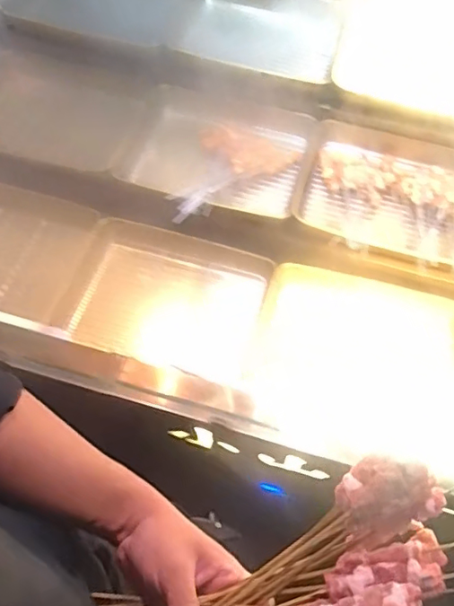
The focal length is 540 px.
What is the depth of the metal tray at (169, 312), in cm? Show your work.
Opposite edges: (84, 275), (255, 325)
Actual size ≈ 33.5 cm
Size in the image = √((255 − 84)² + (325 − 275)²) = 178 px
Depth = focal length × actual size ÷ size in the image = 540 × 33.5 ÷ 178 = 101.6 cm
